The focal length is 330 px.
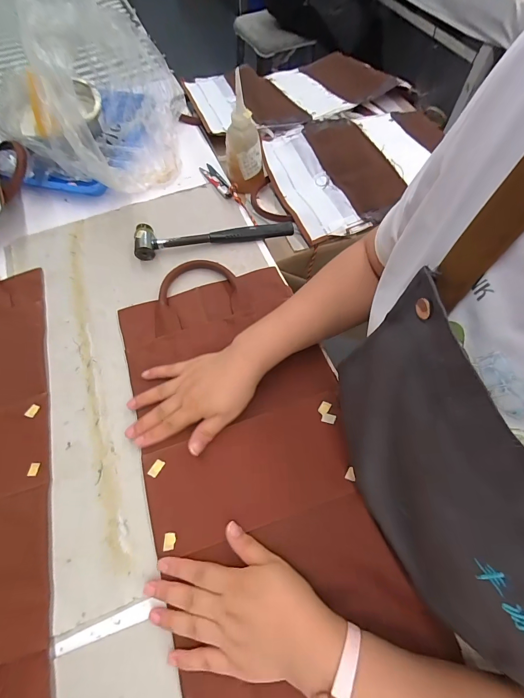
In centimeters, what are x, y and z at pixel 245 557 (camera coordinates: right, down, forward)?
(-1.6, 19.8, 31.1)

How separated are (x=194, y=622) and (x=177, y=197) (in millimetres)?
581

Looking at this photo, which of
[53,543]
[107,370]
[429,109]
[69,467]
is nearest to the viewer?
[53,543]

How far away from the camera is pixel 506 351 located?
182mm

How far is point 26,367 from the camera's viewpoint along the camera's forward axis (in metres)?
0.43

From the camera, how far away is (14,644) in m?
0.30

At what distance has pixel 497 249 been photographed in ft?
0.60

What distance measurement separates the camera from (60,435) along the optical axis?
38.9 cm

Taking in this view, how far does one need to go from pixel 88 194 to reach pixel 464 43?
1359mm

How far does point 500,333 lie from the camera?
0.18 metres

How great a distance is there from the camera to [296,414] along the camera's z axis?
15.11 inches

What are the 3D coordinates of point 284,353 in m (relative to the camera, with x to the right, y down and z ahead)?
(0.026, 0.005, 0.381)

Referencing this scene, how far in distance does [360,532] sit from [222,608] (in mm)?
146

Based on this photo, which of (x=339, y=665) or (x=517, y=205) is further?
(x=339, y=665)

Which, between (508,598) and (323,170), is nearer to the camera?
(508,598)

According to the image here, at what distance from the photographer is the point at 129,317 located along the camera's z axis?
1.497ft

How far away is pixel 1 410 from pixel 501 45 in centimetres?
160.8

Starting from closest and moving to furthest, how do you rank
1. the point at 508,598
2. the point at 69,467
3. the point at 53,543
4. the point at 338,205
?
the point at 508,598
the point at 53,543
the point at 69,467
the point at 338,205

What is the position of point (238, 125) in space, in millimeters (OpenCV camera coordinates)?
(-36, -346, 506)

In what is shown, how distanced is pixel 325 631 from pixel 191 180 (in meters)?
0.65

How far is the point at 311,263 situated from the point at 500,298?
1.279 feet

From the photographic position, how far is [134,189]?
0.56 meters

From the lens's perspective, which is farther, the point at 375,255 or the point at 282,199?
the point at 282,199
